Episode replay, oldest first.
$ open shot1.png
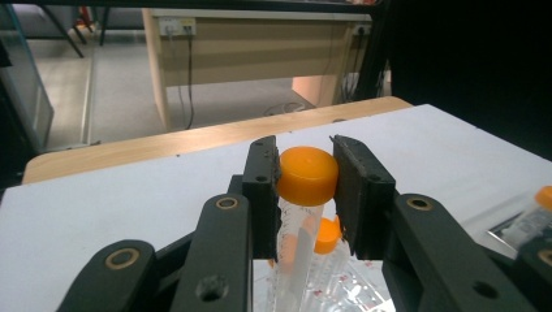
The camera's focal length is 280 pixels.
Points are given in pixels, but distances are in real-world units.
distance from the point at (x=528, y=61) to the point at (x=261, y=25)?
~117.6 centimeters.

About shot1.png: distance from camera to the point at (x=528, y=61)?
~95.9 centimeters.

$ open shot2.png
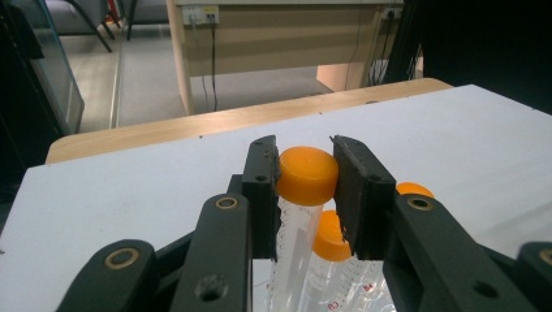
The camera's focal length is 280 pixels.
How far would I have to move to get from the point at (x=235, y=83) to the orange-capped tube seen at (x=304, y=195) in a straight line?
~231.0 centimeters.

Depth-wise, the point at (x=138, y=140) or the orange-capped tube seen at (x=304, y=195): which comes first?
The orange-capped tube seen at (x=304, y=195).

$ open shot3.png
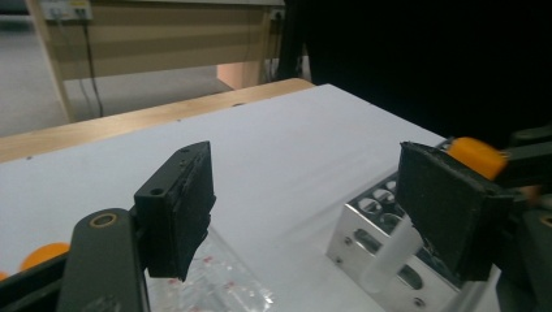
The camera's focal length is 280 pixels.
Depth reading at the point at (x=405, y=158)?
~10.2 centimeters.

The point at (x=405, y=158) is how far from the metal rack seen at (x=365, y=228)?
~15.4 centimeters.

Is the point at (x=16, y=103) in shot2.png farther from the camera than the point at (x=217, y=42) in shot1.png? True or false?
False.

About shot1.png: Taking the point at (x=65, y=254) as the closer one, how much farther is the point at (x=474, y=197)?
~13.3 centimeters.

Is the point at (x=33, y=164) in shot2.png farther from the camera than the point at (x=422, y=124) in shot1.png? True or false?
True.

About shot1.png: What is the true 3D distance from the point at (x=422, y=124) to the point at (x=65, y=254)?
~62.8 centimeters.

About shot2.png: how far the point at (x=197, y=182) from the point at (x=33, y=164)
~132.6 centimeters.

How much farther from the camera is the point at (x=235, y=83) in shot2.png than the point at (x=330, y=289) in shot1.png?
210.3 centimeters.

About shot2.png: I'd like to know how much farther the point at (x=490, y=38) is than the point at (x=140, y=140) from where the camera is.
~69.8 centimeters.

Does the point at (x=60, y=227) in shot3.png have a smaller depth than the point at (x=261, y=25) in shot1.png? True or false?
True.

